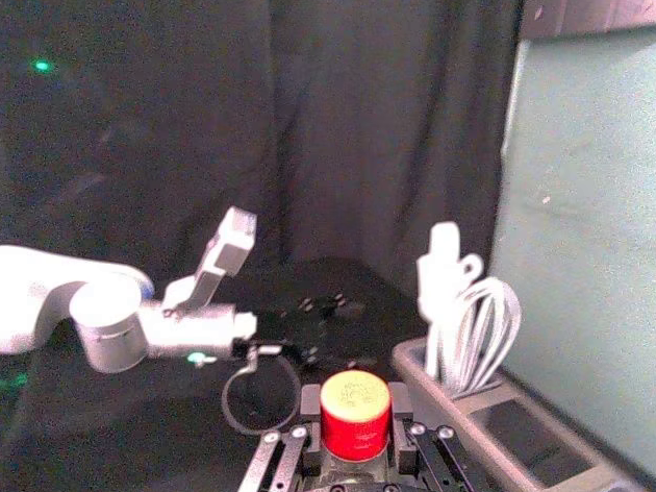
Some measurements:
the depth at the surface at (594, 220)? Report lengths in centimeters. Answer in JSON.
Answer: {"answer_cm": 74.4}
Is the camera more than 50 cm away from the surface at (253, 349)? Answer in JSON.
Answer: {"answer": false}
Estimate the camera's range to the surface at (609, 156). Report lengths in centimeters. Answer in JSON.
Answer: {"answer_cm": 70.6}
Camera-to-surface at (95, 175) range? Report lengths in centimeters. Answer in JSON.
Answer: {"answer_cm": 70.8}
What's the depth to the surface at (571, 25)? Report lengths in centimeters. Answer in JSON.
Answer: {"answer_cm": 69.8}
